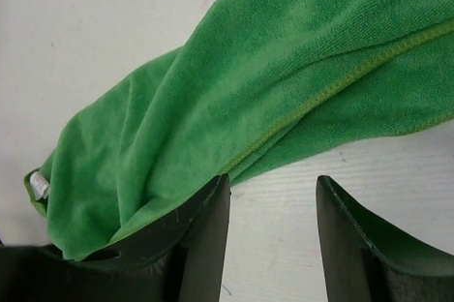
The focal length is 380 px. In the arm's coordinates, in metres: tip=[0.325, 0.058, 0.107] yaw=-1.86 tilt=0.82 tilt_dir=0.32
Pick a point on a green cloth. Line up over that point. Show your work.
Green cloth: at (391, 17)
Spot straight below the gripper: (354, 138)
Gap right in the picture ≈ 0.022 m
Gap up in the picture ≈ 0.066 m
Picture right, in the arm's axes = (cos(yaw), sin(yaw)) = (cos(-1.86), sin(-1.86)) = (-0.285, -0.958)
Picture up, in the arm's axes = (-sin(yaw), cos(yaw)) = (0.958, -0.285)
Move = gap right × picture right + gap up × picture up = 0.022 × (-0.285, -0.958) + 0.066 × (0.958, -0.285) = (0.057, -0.040) m
New position = tip + move = (0.325, 0.058) + (0.057, -0.040) = (0.382, 0.018) m
Distance to move = √(0.057² + (-0.040)²) = 0.070 m
Lined up already (within 0.02 m)? 0.070 ≥ 0.02, so no
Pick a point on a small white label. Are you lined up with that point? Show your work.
Small white label: at (39, 184)
Spot straight below the gripper: (354, 138)
Gap right in the picture ≈ -0.320 m
Gap up in the picture ≈ -0.084 m
Picture right, in the arm's axes = (cos(yaw), sin(yaw)) = (cos(-1.86), sin(-1.86)) = (-0.285, -0.958)
Picture up, in the arm's axes = (-sin(yaw), cos(yaw)) = (0.958, -0.285)
Move = gap right × picture right + gap up × picture up = -0.320 × (-0.285, -0.958) + (-0.084) × (0.958, -0.285) = (0.011, 0.331) m
New position = tip + move = (0.325, 0.058) + (0.011, 0.331) = (0.336, 0.389) m
Distance to move = √(0.011² + 0.331²) = 0.331 m
Lined up (within 0.02 m)? 0.331 ≥ 0.02, so no
